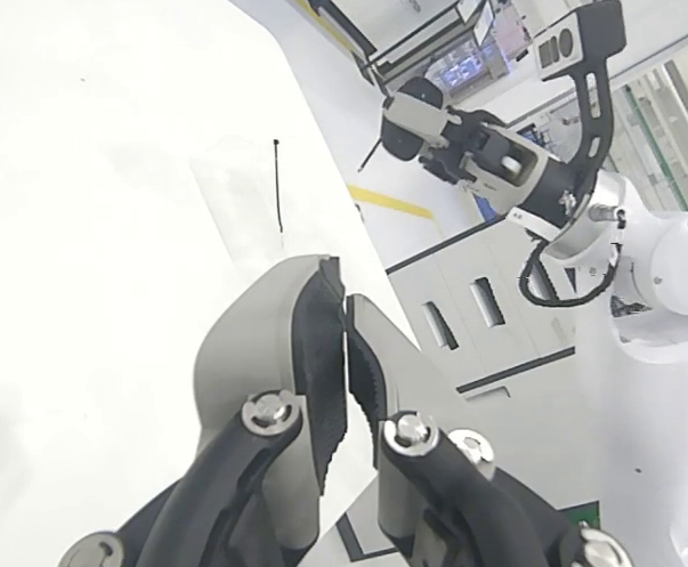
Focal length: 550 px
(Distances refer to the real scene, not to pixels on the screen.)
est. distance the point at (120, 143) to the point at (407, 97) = 20.8 cm
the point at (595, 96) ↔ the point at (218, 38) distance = 40.1 cm
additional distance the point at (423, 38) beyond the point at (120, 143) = 302.4 cm
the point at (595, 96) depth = 37.3 cm
